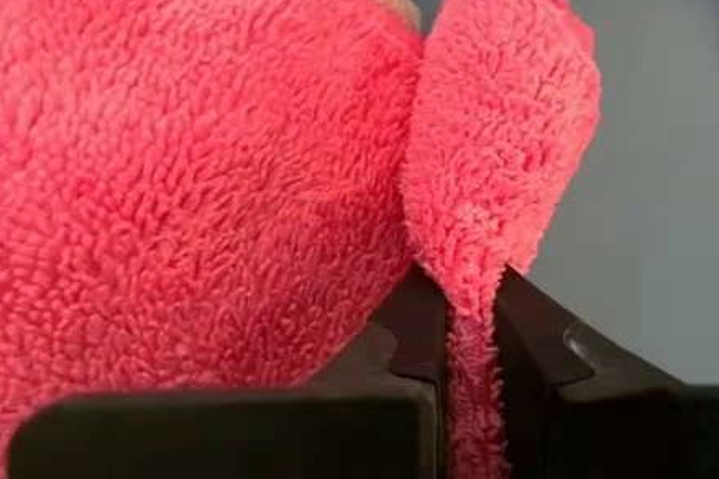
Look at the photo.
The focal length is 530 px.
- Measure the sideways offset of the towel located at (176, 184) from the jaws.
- Something like 5.4 cm left.
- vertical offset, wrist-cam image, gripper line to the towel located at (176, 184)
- I'd say 2.2 cm up.
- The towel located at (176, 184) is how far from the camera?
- It's 10.0 cm away.
